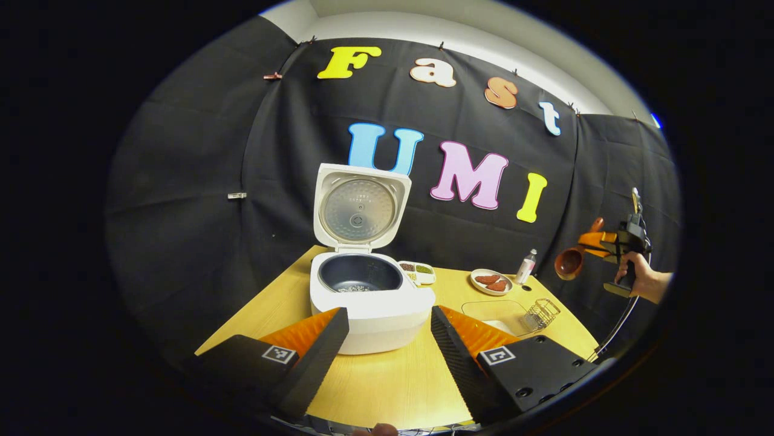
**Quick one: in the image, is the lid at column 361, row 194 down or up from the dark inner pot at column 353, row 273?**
up

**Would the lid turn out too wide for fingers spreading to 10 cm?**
yes

